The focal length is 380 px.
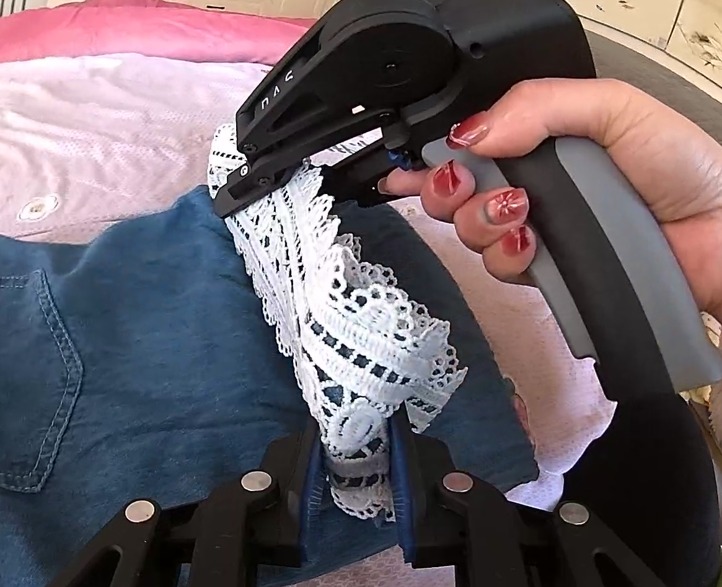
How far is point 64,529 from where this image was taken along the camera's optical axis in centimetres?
7.4

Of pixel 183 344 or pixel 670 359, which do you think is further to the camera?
pixel 183 344

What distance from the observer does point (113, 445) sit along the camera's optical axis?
0.10 meters

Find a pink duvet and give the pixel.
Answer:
(109, 28)

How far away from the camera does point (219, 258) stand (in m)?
0.19

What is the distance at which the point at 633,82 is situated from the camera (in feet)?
3.42

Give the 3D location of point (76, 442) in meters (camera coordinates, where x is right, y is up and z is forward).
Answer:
(-0.099, -0.050, 0.098)

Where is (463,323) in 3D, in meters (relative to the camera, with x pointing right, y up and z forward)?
(0.056, -0.016, 0.203)

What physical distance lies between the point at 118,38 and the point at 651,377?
0.85m

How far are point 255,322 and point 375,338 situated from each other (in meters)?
0.09

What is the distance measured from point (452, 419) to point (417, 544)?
0.354 ft

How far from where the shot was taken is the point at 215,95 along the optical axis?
1.455 feet

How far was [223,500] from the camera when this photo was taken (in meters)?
0.07

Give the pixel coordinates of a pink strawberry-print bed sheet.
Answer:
(47, 140)

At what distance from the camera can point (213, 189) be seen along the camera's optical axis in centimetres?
18.5

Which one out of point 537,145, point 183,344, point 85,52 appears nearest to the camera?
point 537,145

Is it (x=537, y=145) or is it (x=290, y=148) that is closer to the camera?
(x=537, y=145)

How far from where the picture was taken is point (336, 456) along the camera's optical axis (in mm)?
104

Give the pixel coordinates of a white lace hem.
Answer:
(357, 320)

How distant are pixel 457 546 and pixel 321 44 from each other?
135 millimetres
